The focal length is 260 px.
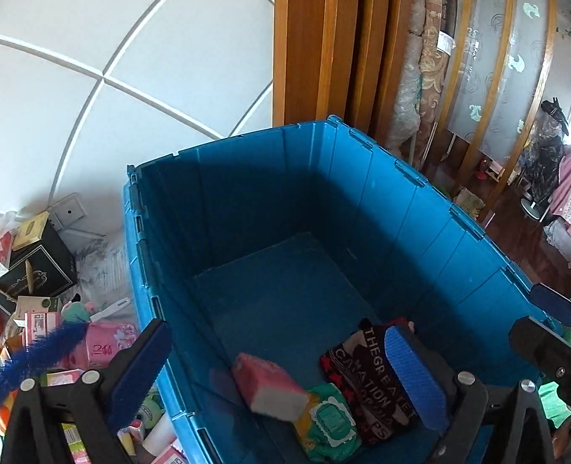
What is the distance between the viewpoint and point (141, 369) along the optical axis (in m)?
0.074

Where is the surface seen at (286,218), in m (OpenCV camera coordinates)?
(0.002, -0.032, 0.615)

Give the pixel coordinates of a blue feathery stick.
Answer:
(32,364)

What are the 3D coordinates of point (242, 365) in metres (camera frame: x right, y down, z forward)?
(-0.068, 0.209, 0.367)

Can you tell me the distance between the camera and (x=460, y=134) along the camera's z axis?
42.83 inches

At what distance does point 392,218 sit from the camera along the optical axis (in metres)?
0.427

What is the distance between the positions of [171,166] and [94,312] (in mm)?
351

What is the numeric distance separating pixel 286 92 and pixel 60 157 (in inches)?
24.19

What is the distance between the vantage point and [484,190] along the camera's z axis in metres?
2.327

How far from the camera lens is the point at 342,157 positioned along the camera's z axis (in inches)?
19.60

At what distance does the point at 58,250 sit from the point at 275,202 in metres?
0.589

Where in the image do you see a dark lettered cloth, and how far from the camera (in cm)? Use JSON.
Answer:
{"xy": [365, 368], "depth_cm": 37.9}

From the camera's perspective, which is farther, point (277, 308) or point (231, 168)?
point (277, 308)

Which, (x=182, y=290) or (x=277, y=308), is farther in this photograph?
(x=277, y=308)

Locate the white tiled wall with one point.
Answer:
(66,90)

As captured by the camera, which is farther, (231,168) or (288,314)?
(288,314)

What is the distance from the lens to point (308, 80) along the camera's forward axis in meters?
0.641

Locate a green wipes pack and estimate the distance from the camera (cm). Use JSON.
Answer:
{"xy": [329, 421], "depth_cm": 34.7}

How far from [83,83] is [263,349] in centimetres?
71.7

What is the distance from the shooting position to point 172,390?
0.149 metres

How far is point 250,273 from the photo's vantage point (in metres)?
0.591

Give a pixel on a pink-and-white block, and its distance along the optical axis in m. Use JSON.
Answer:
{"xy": [270, 387], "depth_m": 0.299}
